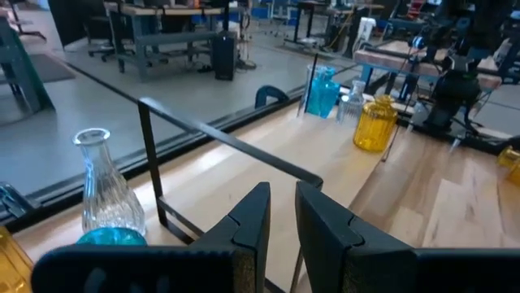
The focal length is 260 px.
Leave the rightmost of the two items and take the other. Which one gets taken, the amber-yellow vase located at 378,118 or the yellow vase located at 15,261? the yellow vase
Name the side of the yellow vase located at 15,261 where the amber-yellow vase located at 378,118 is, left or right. right
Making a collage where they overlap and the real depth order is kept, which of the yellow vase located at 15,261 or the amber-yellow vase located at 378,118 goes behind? the amber-yellow vase
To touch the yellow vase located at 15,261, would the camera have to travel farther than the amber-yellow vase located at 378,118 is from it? no
